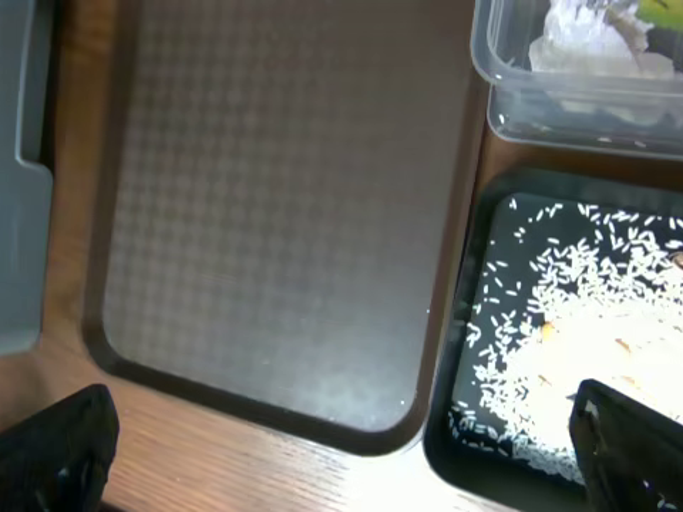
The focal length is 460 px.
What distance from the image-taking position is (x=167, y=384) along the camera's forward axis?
370mm

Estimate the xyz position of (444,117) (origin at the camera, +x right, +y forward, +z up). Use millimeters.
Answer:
(67, 300, 90)

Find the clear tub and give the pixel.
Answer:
(525, 115)

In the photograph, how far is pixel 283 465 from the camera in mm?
338

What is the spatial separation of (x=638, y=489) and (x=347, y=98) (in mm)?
287

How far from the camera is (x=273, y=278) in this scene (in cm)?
34.0

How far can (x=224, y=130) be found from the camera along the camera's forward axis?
1.152 ft

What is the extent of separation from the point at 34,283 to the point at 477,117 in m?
0.395

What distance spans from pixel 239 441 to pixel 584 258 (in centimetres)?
27.3

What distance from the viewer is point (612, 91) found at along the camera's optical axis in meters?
0.185

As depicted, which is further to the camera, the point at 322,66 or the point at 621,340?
the point at 322,66

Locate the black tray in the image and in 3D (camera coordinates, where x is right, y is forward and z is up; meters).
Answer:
(508, 425), at (0.104, 0.289, -0.106)

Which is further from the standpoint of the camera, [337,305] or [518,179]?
[337,305]

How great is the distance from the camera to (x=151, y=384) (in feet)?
1.226

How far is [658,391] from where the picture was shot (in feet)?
0.865

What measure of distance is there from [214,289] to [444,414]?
0.191 m

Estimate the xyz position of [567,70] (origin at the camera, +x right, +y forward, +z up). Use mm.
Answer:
(117, 240, 97)

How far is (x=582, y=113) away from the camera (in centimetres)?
25.4

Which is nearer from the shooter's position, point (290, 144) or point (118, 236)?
point (290, 144)
